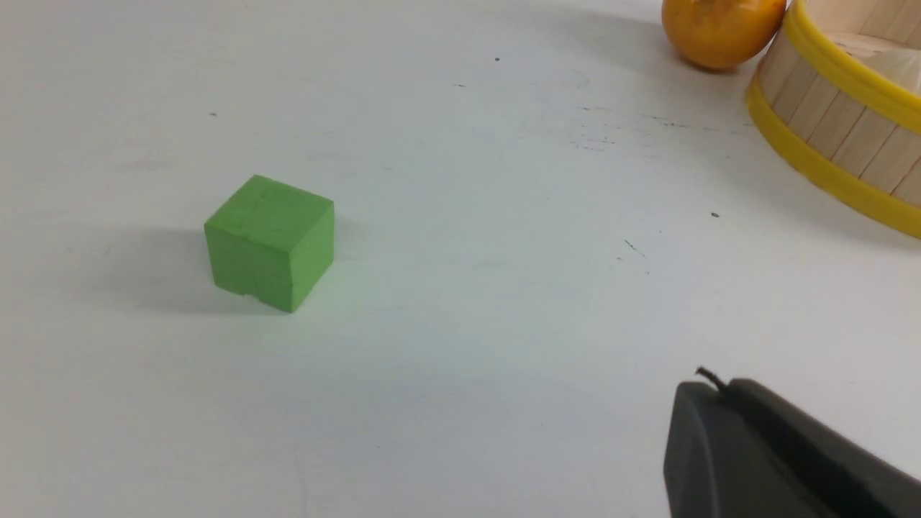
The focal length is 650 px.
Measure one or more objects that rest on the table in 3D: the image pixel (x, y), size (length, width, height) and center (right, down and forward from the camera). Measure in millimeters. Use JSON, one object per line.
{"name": "green cube", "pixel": [271, 241], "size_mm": [37, 34, 36], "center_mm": [-74, -4, 263]}

